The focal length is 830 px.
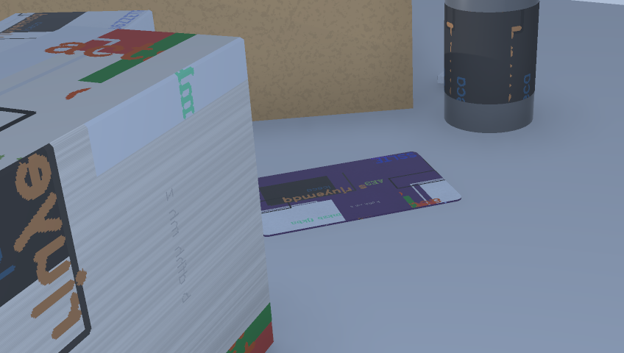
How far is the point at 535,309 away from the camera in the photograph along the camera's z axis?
0.272 metres

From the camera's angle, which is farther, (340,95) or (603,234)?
(340,95)

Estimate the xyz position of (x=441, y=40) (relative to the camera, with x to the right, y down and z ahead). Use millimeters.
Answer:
(87, -91, 557)

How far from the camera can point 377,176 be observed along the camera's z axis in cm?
37.0

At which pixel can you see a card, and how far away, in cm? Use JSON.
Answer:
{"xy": [350, 193], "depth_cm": 35.6}

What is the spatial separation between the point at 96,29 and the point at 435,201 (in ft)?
0.535

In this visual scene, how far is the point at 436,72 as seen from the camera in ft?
1.634

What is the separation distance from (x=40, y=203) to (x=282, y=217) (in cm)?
18.5

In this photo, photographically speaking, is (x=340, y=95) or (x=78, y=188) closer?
(x=78, y=188)

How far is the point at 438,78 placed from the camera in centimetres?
47.1

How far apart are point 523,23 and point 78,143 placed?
27.2 centimetres

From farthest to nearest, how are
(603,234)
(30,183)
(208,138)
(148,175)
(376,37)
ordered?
(376,37) > (603,234) > (208,138) > (148,175) > (30,183)

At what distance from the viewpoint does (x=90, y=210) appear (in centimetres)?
17.4

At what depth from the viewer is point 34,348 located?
0.163 m

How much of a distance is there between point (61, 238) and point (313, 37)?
278mm

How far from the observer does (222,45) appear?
216 mm

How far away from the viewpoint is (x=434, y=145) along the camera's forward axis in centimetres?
39.9

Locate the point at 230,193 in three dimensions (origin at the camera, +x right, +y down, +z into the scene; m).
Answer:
(-0.022, 0.005, 0.227)
